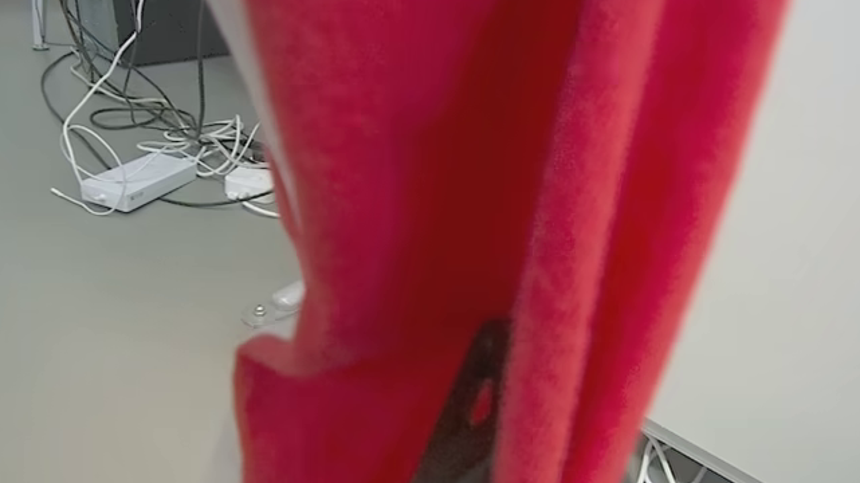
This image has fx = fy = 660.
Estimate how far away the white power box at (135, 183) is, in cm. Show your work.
Actual size ≈ 20.7 cm
Opposite edges: (87, 202), (195, 161)
Size in the image = √((195 - 87)² + (202 - 161)²) = 116 px
Distance = focal length · actual size / size in the image = 660 · 20.7 / 116 = 117.8 cm
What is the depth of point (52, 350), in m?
0.81
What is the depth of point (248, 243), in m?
1.09
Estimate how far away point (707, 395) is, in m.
0.72
